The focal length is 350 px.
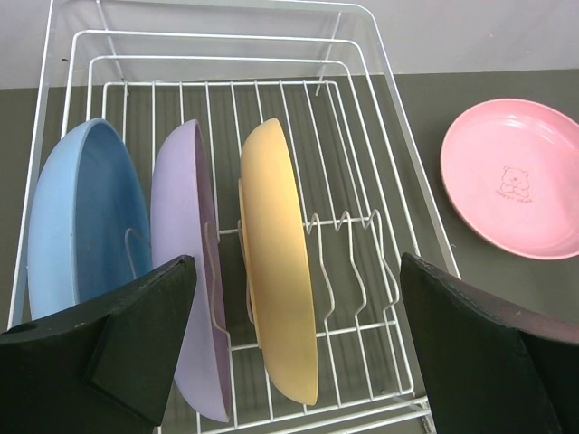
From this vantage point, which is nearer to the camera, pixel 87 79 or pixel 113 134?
pixel 113 134

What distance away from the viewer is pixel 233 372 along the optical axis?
12.45 inches

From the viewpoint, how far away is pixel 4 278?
0.314 meters

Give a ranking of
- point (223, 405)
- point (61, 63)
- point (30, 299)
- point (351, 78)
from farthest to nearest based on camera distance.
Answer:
point (351, 78) → point (61, 63) → point (223, 405) → point (30, 299)

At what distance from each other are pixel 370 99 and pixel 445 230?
0.648ft

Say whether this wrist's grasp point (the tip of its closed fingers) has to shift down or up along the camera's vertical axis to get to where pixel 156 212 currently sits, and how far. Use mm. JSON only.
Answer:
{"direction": "up", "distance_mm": 21}

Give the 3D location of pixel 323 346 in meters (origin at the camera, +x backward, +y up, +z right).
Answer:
(-0.340, -0.125, 0.028)

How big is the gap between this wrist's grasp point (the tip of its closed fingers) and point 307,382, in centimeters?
8.1

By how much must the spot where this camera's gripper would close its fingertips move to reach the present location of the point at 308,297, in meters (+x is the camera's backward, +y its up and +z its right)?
(-0.024, -0.020, 0.006)

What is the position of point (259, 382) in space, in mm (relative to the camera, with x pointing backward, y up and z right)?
(-318, -149, -32)

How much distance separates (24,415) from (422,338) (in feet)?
0.360

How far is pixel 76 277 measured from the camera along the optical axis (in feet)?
0.482

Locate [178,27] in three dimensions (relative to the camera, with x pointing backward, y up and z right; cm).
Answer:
(-36.9, 20.0, -12.2)

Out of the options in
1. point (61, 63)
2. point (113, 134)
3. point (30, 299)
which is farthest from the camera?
point (61, 63)

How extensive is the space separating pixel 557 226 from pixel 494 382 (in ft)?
1.475

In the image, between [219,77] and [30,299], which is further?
[219,77]

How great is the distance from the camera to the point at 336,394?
0.324m

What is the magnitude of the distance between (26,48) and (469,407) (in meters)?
0.467

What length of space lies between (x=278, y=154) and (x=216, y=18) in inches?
10.08

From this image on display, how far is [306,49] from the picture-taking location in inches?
16.85

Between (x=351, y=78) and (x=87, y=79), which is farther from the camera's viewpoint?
(x=351, y=78)

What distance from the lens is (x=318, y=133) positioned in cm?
43.7

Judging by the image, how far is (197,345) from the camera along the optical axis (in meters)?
0.157

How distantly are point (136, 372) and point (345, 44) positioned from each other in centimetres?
43.8

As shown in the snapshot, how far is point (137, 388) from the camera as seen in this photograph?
0.320 feet

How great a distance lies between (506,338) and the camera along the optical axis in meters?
0.072

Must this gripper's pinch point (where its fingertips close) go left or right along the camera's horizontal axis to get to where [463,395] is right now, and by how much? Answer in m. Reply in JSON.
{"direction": "right", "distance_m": 0.043}
